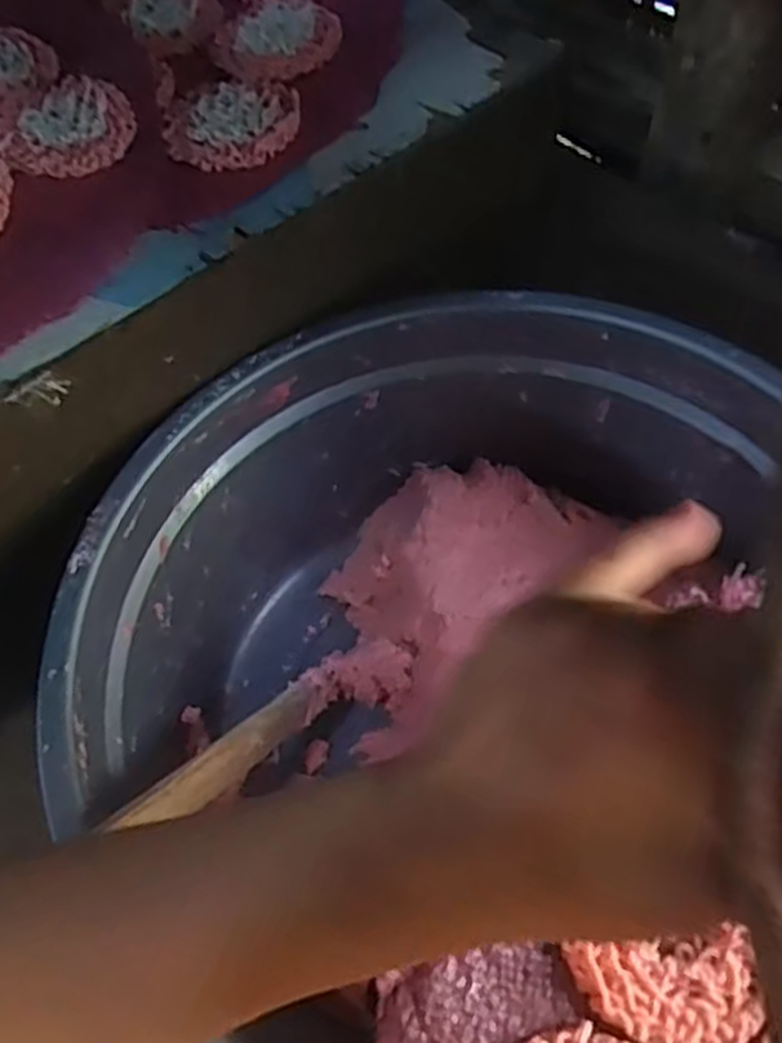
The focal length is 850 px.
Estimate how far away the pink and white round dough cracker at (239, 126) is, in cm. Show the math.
Endpoints: (163, 126), (299, 126)
Actual size ≈ 7.6 cm
Size in the image = 299 - 163 = 136 px
Depth = focal length * actual size / size in the image = 850 * 7.6 / 136 = 47.5 cm
